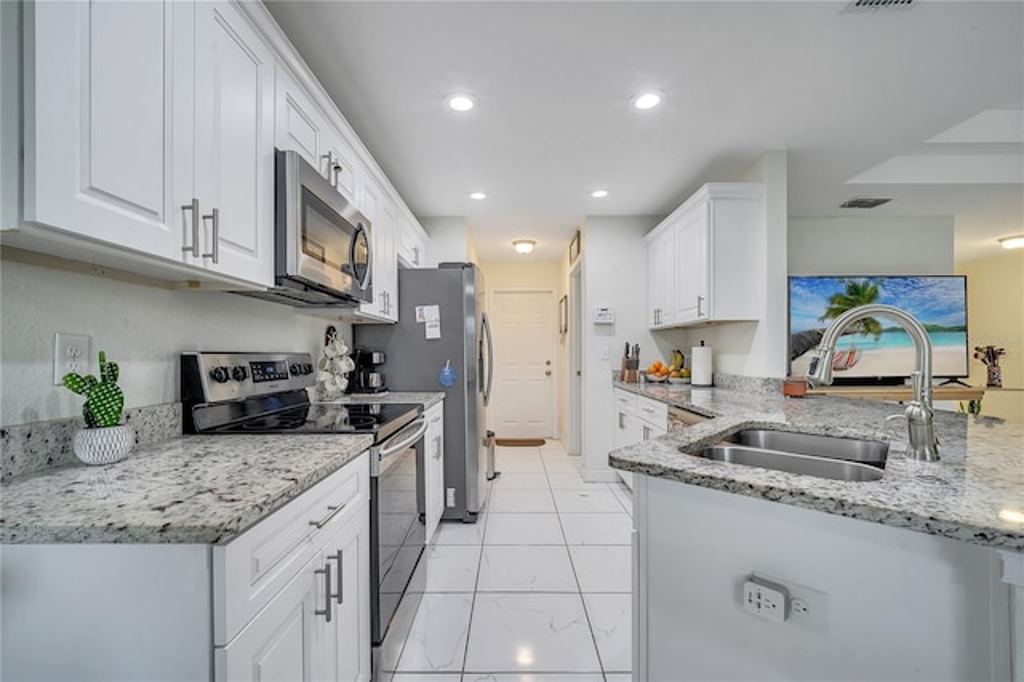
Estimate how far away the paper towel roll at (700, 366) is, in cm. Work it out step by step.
Edge pixels: (702, 345), (701, 387)
True size: about 33.1 cm
Size in the image = sqrt((702 - 701)^2 + (387 - 345)^2) = 42 px
Focal length: about 420 px
Distance from the camera = focal length * true size / size in the image = 420 * 33.1 / 42 = 331.0 cm
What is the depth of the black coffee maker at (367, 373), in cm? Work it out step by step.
Edge pixels: (366, 349), (366, 393)
True size: about 29.5 cm
Size in the image = 393 - 349 = 44 px
Distance from the camera = focal length * true size / size in the image = 420 * 29.5 / 44 = 281.6 cm
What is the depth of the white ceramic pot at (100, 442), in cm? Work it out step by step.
Edge pixels: (72, 448), (135, 442)
True size: about 14.8 cm
Size in the image = sqrt((135 - 72)^2 + (448 - 442)^2) = 63 px
Distance from the camera = focal length * true size / size in the image = 420 * 14.8 / 63 = 98.7 cm
